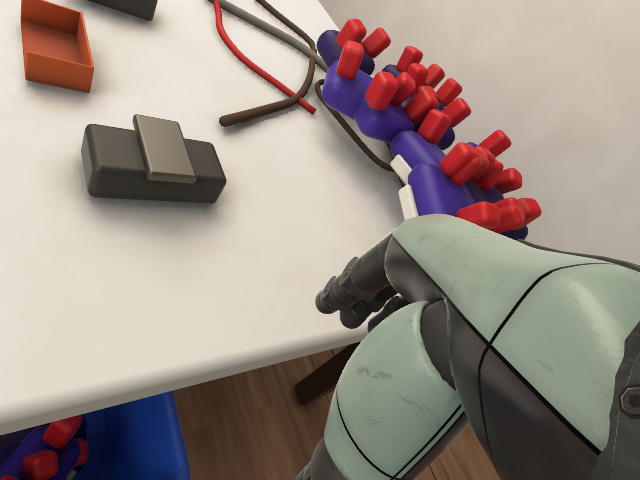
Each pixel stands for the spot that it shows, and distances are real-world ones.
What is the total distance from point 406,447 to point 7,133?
1.565 ft

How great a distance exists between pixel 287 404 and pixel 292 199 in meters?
0.84

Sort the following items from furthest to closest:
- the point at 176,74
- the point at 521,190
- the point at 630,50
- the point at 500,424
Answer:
the point at 521,190, the point at 630,50, the point at 176,74, the point at 500,424

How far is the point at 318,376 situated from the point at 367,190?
0.66 metres

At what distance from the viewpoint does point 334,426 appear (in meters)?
0.10

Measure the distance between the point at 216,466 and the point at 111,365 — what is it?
833 millimetres

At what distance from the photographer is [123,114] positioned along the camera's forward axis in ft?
1.62

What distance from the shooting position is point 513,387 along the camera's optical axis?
0.06m

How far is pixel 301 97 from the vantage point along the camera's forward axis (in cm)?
76.8

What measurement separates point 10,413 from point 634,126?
5.092ft

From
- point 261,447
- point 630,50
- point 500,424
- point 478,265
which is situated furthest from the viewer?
point 630,50

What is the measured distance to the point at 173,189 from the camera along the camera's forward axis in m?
0.43

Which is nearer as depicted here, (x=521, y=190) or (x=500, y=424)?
(x=500, y=424)

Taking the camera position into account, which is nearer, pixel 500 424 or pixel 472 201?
pixel 500 424

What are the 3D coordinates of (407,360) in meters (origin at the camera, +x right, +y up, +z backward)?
(0.019, -0.026, -0.084)

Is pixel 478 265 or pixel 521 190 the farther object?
pixel 521 190

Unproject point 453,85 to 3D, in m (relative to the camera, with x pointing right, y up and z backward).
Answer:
(0.290, 0.335, -0.842)

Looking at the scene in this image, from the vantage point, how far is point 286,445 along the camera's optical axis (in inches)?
44.04

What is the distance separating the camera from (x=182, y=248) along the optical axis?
41.9 centimetres

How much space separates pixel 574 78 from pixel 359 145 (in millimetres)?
1006

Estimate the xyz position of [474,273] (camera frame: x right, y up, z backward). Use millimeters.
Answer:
(32, -7, -82)

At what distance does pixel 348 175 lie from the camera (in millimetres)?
706

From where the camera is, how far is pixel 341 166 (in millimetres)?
712
